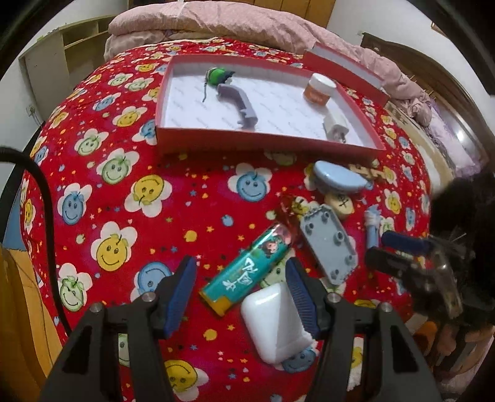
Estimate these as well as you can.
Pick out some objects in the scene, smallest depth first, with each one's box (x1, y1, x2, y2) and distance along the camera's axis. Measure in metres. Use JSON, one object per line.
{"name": "gray plastic tray", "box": [300, 204, 357, 285], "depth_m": 0.151}
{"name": "light blue oval case", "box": [313, 160, 368, 194], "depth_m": 0.154}
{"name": "round wooden piece", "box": [324, 193, 355, 220], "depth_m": 0.163}
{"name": "gray plastic handle", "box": [217, 84, 258, 128], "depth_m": 0.173}
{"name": "white power adapter", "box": [323, 110, 349, 143], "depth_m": 0.199}
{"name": "green toy", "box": [202, 67, 235, 102], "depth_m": 0.201}
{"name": "red cardboard box", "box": [156, 54, 385, 163], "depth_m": 0.207}
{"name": "orange jar", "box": [303, 73, 336, 106], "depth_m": 0.215}

